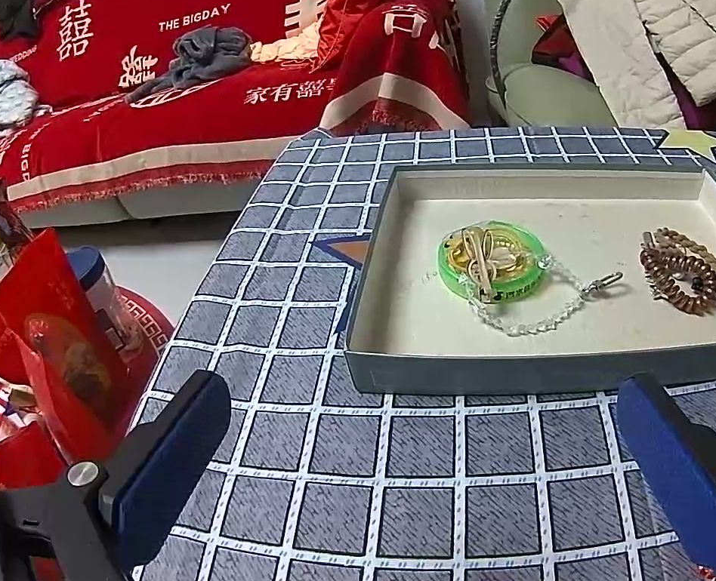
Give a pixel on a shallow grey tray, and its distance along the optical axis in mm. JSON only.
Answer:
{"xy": [577, 372], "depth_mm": 219}

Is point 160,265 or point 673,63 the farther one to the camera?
point 160,265

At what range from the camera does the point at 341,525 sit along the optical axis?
0.203m

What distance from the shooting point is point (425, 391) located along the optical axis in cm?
24.9

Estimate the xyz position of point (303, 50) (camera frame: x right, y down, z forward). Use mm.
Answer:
(-185, -718, 1273)

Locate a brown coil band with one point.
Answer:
[683, 280]

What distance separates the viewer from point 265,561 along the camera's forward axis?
19.2 cm

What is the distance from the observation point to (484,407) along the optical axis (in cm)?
24.0

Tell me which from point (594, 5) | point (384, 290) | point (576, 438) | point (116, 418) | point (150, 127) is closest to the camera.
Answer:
point (576, 438)

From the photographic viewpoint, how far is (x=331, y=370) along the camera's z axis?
0.277 meters

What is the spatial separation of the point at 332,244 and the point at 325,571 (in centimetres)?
25.0

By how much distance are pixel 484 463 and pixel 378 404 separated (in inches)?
2.68

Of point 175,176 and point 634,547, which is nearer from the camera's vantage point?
point 634,547

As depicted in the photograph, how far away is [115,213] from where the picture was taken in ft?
4.380

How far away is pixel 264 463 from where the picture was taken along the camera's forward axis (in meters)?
0.235

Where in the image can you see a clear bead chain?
[531, 330]

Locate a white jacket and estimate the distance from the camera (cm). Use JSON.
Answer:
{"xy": [645, 27], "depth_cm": 59.2}

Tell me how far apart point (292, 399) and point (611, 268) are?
23.3 cm

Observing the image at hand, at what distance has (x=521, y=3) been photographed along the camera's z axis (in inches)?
39.99

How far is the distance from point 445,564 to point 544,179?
12.29 inches

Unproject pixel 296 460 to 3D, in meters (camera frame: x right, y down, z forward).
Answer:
(-0.034, 0.090, 0.234)

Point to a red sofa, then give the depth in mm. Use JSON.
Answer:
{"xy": [207, 57], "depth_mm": 1234}
